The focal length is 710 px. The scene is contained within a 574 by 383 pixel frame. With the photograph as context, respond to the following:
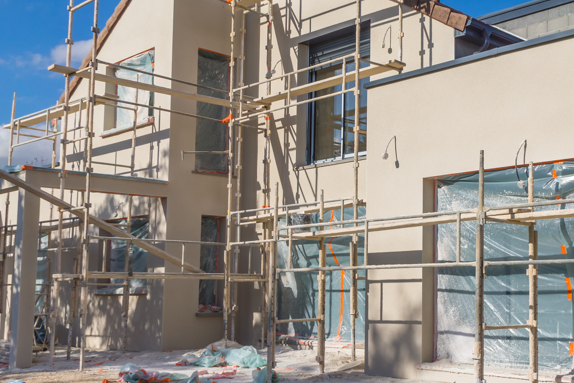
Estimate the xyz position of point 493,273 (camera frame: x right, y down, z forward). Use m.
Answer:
(2.47, 0.99, 8.47)

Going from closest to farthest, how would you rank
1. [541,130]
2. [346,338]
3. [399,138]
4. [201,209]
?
[541,130]
[399,138]
[346,338]
[201,209]

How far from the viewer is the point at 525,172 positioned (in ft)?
26.3

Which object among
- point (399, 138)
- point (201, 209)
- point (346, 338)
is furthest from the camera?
point (201, 209)

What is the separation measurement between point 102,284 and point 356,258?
5.79m

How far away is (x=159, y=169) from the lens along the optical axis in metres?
13.2

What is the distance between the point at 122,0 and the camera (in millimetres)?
14979

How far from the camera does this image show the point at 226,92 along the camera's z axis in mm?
13919

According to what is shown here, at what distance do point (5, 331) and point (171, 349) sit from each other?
4876 millimetres

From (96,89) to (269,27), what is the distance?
14.3ft

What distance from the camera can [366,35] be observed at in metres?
11.7

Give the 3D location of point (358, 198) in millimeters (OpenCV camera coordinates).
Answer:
(1096, 102, 10895)

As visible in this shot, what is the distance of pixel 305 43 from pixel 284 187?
2623mm

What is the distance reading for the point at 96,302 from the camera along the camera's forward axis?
14.1 m

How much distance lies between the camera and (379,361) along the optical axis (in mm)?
9344

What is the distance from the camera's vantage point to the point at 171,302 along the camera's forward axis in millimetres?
12634

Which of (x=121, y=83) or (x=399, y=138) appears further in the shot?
(x=121, y=83)

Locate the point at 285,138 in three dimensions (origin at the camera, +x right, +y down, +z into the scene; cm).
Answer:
(-2, -95, 1283)

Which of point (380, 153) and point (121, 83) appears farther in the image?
point (121, 83)

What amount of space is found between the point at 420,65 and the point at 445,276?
3280 mm

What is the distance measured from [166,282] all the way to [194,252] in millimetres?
842

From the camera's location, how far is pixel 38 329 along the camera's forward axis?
15.4m

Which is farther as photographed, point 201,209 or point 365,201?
point 201,209
